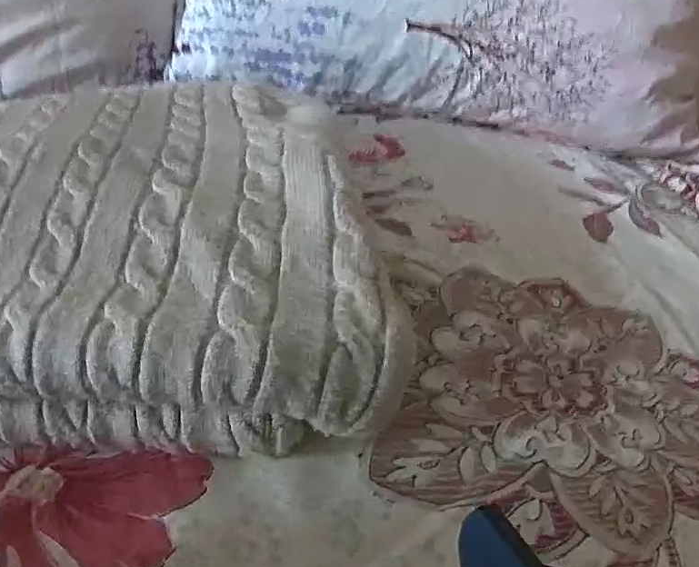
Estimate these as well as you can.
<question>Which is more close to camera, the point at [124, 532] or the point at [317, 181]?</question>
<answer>the point at [124, 532]</answer>
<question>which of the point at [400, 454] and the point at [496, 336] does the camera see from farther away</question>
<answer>the point at [496, 336]</answer>
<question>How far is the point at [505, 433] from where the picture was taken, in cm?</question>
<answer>15.7 centimetres</answer>
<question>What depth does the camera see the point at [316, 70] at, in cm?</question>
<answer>33.8 centimetres</answer>
